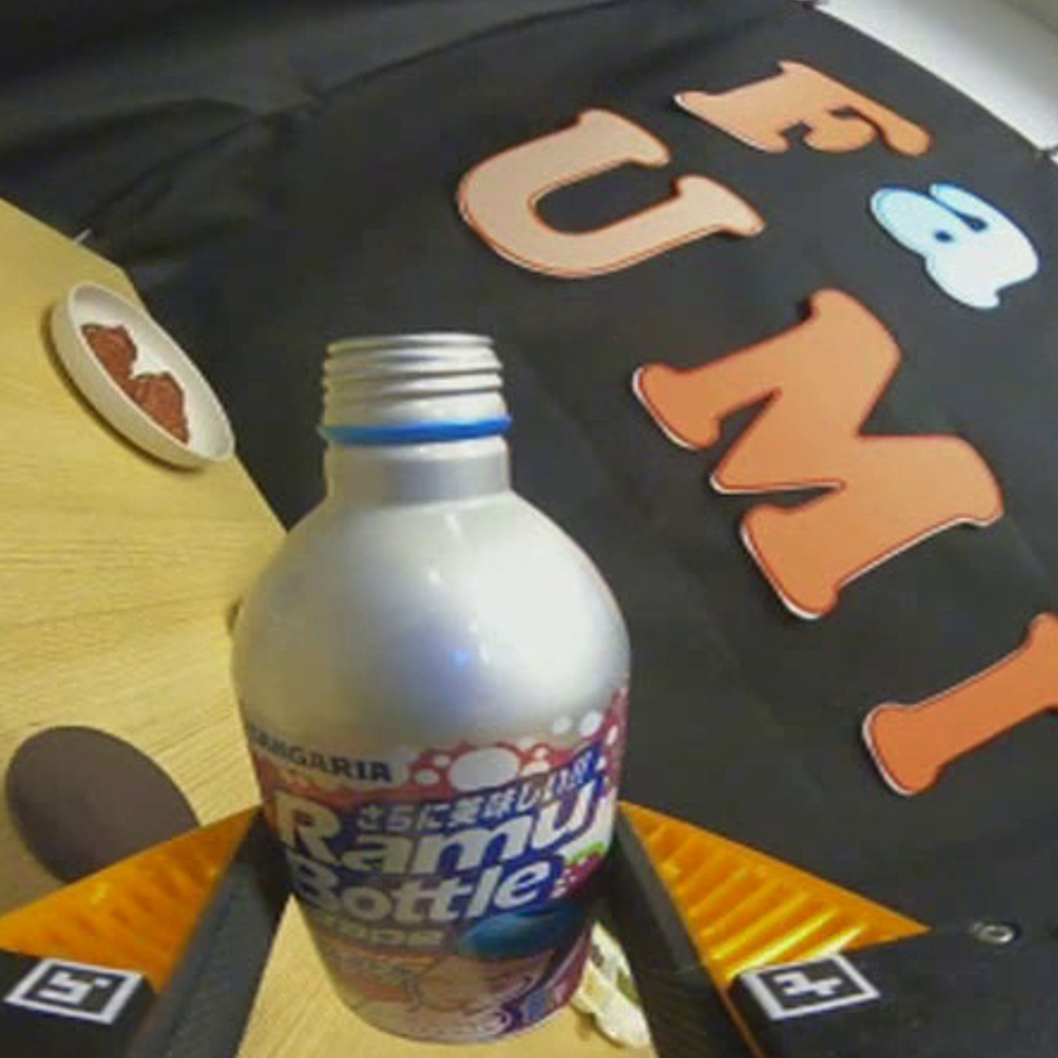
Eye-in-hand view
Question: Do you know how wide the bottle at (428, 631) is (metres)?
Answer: 0.059

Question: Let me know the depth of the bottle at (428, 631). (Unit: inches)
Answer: 4.1

